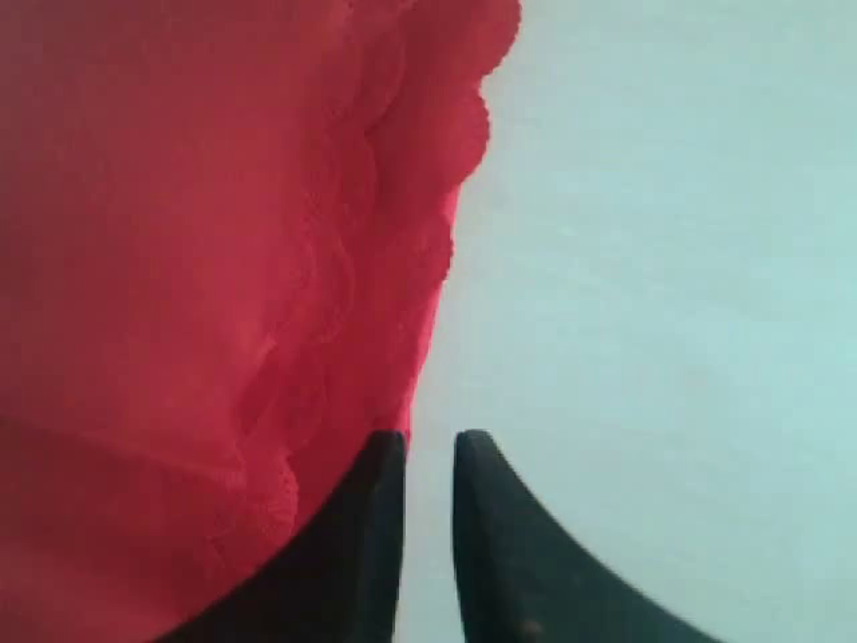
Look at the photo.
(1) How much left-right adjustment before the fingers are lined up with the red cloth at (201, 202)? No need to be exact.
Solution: Left by 79mm.
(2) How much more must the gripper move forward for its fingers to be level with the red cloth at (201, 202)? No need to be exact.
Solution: About 130mm.
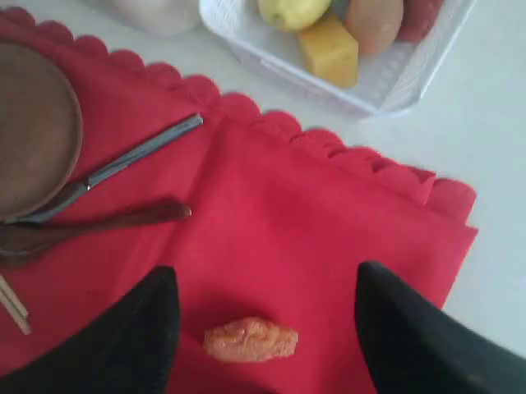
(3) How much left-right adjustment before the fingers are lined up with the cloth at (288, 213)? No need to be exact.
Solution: Right by 22mm.
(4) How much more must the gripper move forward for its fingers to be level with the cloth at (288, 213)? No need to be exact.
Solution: About 192mm.
